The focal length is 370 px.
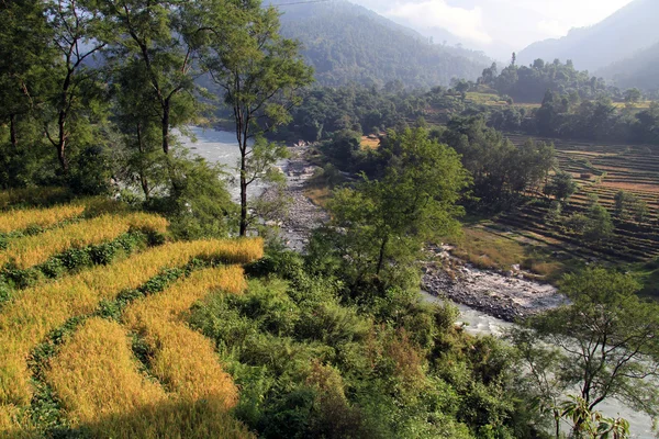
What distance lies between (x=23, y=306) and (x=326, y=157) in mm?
62277

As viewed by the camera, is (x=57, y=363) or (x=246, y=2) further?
(x=246, y=2)

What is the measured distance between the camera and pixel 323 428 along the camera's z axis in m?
5.11

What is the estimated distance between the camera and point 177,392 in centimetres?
541

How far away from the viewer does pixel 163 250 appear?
34.0 ft

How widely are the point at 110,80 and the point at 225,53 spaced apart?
448 centimetres

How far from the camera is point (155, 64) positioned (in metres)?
12.5

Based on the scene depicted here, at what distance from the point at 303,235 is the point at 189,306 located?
28318mm

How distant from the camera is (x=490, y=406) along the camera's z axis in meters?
10.8

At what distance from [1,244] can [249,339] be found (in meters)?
6.94

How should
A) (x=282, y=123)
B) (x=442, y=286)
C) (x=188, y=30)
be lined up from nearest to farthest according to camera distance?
(x=188, y=30)
(x=282, y=123)
(x=442, y=286)

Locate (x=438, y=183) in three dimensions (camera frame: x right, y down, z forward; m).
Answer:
(4.18, -1.37, 14.14)

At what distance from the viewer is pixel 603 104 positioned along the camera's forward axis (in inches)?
2798

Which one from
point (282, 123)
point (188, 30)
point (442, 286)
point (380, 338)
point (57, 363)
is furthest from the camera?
point (442, 286)

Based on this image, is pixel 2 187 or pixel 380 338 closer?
pixel 380 338

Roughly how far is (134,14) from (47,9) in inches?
115

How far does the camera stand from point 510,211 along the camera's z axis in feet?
146

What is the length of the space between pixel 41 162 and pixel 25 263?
8.71 meters

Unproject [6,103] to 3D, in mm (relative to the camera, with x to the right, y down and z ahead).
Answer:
(-11924, -4272, 13625)

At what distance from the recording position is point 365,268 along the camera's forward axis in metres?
15.1

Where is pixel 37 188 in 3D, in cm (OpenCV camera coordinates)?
(-1076, -115, 1363)

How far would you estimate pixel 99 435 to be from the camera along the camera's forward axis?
175 inches

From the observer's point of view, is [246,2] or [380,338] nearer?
[380,338]
